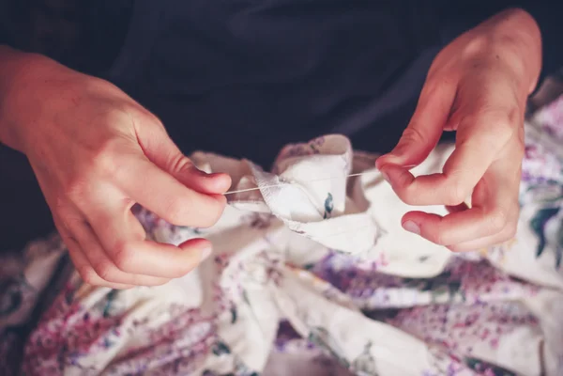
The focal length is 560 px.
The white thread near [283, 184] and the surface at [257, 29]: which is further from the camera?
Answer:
The surface at [257, 29] sits farther back.
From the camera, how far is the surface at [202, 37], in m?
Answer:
About 0.434 meters.
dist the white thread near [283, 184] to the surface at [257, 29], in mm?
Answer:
About 140 millimeters, straight-line.
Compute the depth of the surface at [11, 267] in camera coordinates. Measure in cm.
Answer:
44.8 centimeters.
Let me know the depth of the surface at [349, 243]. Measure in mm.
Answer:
Looks like 368 millimeters.
